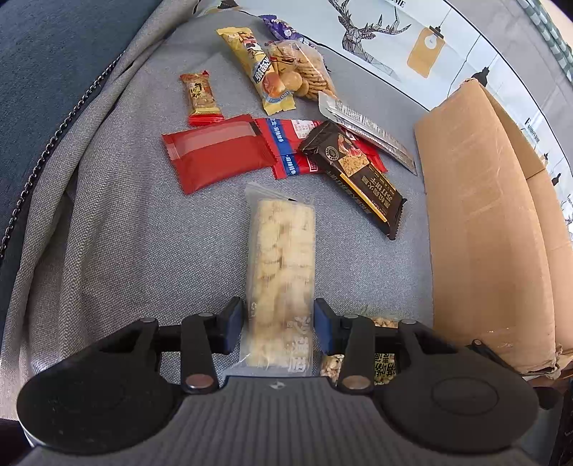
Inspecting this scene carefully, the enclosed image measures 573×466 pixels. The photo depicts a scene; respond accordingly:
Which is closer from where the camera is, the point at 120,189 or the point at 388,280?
the point at 120,189

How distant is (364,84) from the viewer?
32.7cm

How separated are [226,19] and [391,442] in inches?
16.45

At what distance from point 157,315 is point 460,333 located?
0.249 meters

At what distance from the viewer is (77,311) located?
0.361ft

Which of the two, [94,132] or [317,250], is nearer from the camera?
[94,132]

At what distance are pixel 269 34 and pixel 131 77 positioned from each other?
210 millimetres

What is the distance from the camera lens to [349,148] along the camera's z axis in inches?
8.84

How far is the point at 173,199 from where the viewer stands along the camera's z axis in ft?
0.573

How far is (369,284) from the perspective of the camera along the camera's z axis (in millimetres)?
214

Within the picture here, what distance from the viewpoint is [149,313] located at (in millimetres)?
144

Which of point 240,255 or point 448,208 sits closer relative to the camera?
point 240,255

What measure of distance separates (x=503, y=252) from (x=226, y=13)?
43.3cm

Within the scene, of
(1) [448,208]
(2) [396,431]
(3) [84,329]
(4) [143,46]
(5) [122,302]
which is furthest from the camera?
(1) [448,208]

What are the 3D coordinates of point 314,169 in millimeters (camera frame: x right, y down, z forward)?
(31, -61, 226)

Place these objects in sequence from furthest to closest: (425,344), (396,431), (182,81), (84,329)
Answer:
(182,81) > (84,329) > (425,344) > (396,431)

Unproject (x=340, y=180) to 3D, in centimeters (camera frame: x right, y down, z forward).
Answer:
(5.2, -5.0, 21.8)

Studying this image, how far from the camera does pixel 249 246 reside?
17.4 centimetres

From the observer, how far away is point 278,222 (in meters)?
0.157

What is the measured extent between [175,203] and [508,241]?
27.2 cm

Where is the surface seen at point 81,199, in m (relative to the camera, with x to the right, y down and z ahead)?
(-0.115, -0.023, 0.123)

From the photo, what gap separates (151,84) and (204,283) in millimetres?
176

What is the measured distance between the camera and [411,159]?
0.301 meters
